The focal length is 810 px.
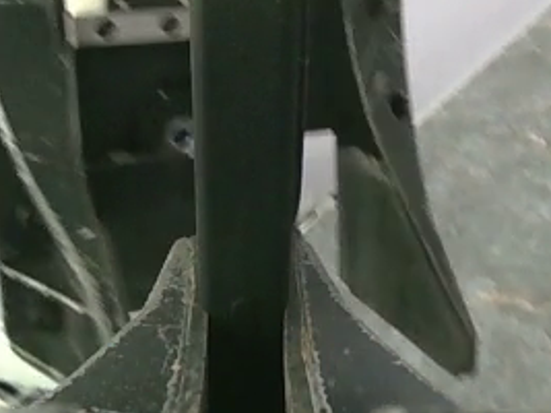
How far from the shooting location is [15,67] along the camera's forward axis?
0.208m

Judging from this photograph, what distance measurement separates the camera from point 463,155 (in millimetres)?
662

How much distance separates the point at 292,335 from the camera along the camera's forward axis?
0.329ft

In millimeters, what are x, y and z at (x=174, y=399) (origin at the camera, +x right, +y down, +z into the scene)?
(-10, 19, 81)

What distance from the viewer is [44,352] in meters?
0.226

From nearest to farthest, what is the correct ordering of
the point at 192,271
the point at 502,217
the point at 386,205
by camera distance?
the point at 192,271 < the point at 386,205 < the point at 502,217

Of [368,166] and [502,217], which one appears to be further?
[502,217]

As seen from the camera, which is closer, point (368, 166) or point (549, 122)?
point (368, 166)

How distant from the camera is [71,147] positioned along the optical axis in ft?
0.686

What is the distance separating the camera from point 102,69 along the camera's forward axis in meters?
0.236

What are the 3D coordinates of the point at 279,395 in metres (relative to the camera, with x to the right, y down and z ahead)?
(0.000, 0.024, 0.104)

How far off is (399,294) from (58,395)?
0.163 metres

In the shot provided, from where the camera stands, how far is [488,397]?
495 mm

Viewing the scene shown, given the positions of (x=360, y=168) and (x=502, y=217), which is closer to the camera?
(x=360, y=168)

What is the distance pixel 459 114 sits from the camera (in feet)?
2.317

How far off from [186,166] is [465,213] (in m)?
0.404

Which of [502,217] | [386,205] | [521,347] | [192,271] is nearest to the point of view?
[192,271]

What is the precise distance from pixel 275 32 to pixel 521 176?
1.779 ft

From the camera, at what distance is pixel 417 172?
0.778 feet

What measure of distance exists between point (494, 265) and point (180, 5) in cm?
37.8

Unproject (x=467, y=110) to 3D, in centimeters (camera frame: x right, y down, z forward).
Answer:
(16.7, -8.4, 69.9)

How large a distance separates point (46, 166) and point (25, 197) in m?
0.024
